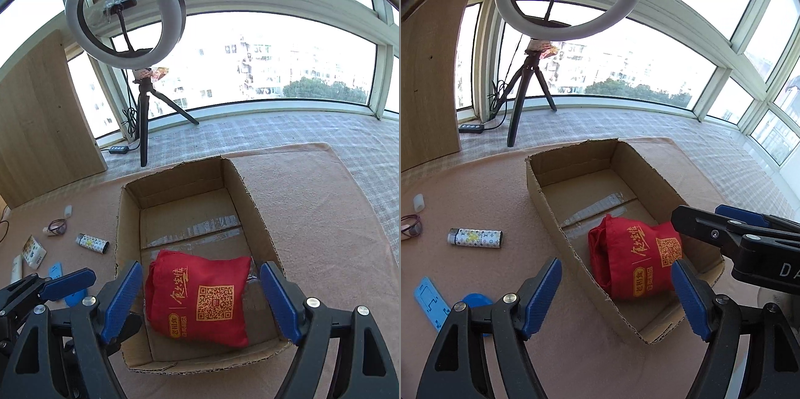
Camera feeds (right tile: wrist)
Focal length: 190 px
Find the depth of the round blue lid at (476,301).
6.0 inches
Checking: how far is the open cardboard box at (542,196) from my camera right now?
7.8 inches
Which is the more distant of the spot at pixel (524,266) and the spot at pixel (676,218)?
the spot at pixel (524,266)
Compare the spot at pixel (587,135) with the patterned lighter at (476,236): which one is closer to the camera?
the patterned lighter at (476,236)
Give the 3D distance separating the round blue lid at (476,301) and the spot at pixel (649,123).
24.7 inches
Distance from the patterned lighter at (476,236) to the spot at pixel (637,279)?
8.1 inches
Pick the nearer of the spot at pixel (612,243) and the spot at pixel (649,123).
the spot at pixel (612,243)
